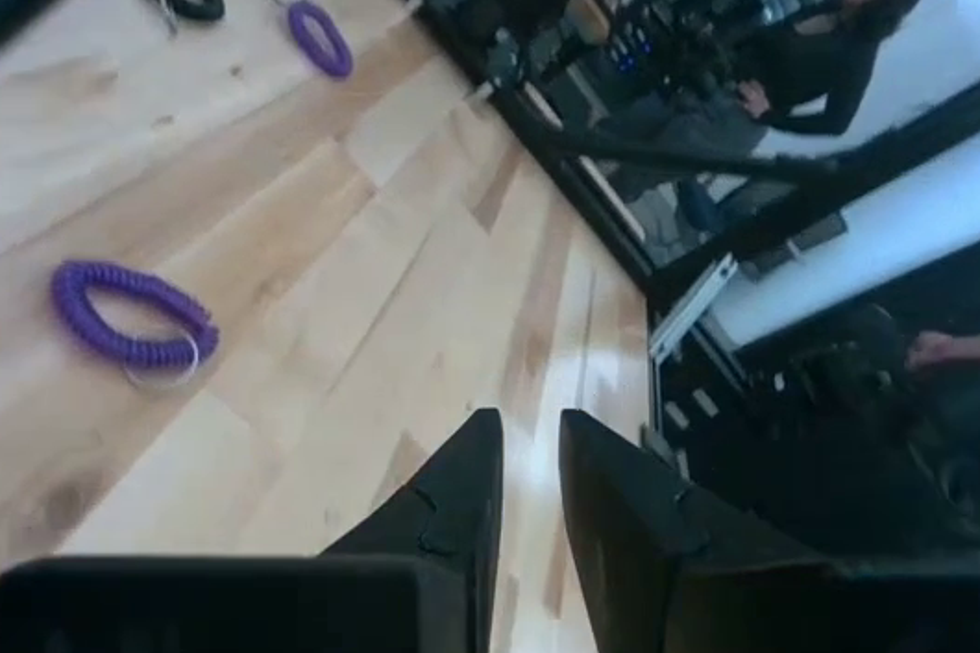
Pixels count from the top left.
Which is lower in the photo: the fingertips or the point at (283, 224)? the fingertips
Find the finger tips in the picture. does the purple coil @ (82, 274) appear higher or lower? higher
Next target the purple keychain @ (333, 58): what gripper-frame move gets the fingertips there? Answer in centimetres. 11.7 centimeters to the left, 9.7 centimeters up, 37.5 centimeters forward
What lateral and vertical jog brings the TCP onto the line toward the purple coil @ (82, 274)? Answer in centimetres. 15.4 centimeters to the left, 0.3 centimeters up
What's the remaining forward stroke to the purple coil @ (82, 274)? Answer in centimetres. roughly 11.2 centimeters
